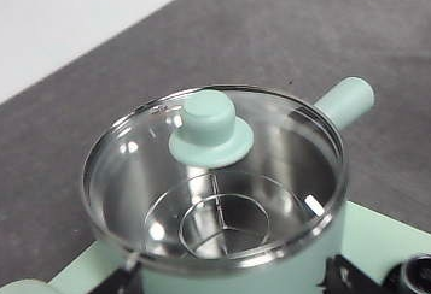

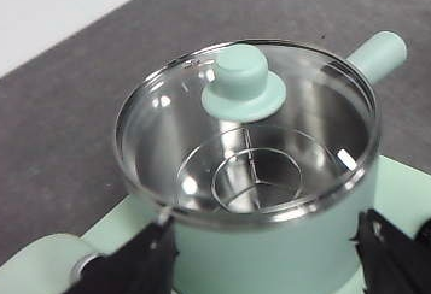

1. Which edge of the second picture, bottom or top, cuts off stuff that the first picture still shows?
top
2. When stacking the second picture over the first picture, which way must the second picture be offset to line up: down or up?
down
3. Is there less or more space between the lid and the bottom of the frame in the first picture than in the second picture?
less
